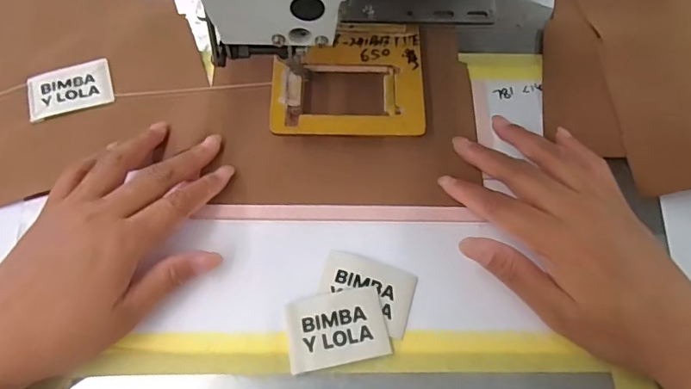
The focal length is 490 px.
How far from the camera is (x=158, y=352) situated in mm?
280

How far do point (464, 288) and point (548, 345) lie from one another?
0.057 metres

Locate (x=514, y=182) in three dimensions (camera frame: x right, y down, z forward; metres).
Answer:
(0.105, -0.008, 0.302)

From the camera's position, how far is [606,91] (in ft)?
1.142

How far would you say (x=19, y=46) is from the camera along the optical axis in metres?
0.372

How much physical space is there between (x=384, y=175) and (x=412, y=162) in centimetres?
2.1

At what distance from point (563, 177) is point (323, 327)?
0.172 m

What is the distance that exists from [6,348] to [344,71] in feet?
0.853

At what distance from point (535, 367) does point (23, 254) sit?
0.978 feet

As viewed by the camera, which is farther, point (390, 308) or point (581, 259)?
point (390, 308)

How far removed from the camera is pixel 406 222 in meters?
0.320

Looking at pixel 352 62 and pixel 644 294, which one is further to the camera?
pixel 352 62

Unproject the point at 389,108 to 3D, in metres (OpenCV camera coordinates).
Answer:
(0.030, -0.060, 0.339)

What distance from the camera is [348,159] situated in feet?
1.115

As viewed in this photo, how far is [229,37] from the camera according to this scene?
0.902 ft

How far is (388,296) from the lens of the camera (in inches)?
11.68

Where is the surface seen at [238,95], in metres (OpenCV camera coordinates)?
(-0.079, -0.073, 0.356)

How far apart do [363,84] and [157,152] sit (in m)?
0.154

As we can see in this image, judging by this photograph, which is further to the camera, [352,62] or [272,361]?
[352,62]

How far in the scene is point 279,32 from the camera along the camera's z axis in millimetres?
270

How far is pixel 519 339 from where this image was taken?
0.286 m
